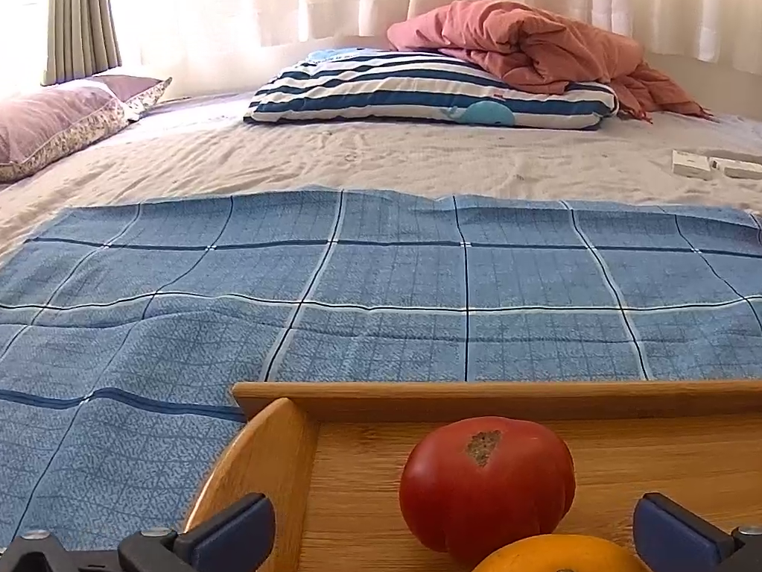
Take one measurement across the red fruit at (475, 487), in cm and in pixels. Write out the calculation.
True size ≈ 6.3 cm
Edges: (403, 518), (567, 449)
Apparent size = √((567 − 403)² + (518 − 449)²) = 178 px
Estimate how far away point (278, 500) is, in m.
0.206
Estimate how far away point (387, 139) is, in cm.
80.0
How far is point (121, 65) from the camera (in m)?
1.185
